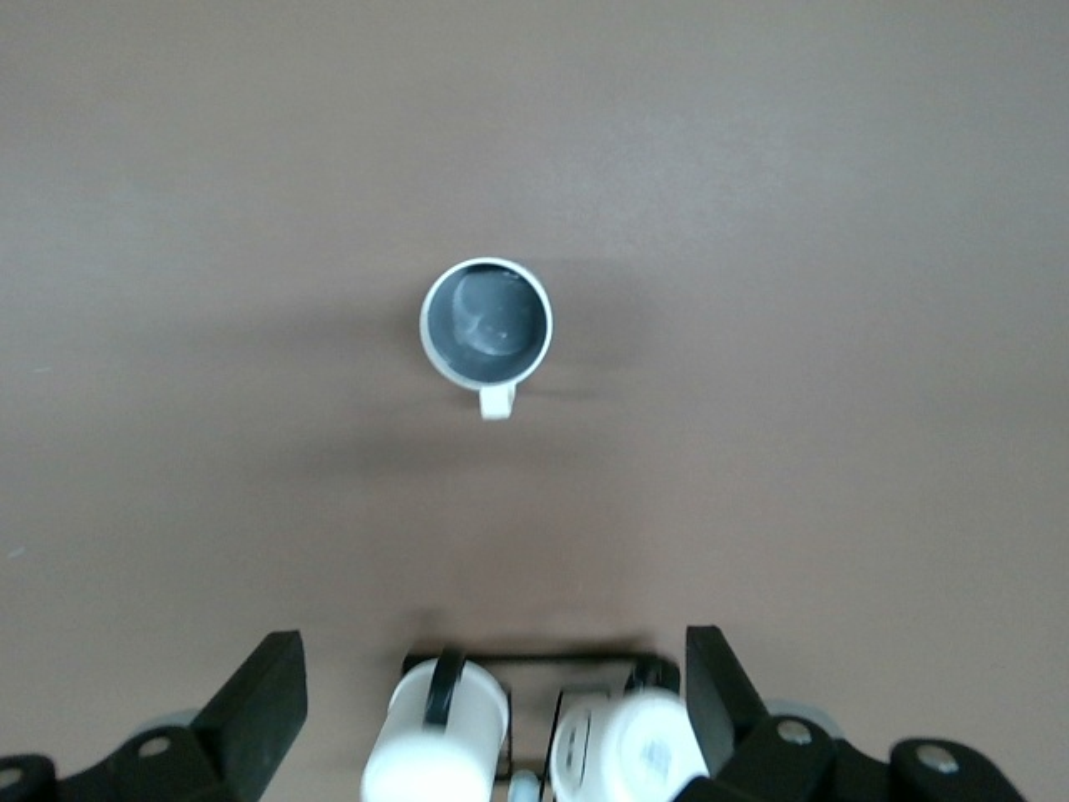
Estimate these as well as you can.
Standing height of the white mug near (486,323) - 7.3cm
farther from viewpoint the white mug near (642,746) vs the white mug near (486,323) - The white mug near (486,323)
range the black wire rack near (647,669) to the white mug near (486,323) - 29.6cm
